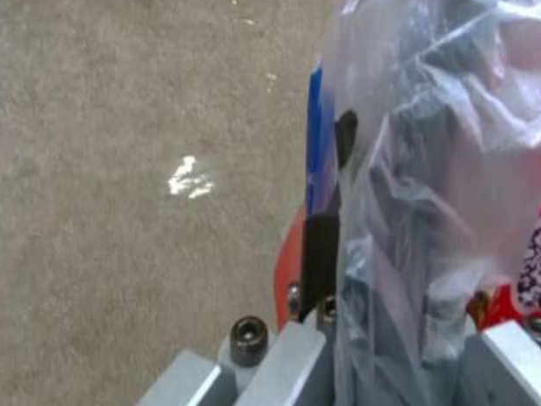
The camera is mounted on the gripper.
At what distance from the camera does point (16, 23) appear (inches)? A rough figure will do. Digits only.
21
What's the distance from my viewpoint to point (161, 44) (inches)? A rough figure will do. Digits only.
23
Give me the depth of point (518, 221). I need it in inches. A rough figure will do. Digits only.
4
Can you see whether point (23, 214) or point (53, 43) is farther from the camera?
point (53, 43)
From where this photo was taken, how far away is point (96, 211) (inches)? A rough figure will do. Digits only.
19
